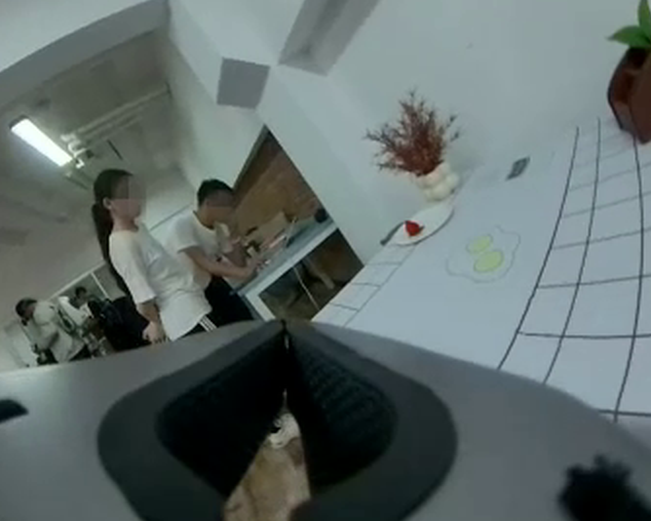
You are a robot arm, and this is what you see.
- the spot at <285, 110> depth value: 45.3 inches
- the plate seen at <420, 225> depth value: 27.6 inches
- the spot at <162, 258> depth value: 51.9 inches
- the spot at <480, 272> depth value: 16.6 inches
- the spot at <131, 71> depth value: 89.8 inches
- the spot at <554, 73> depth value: 20.6 inches
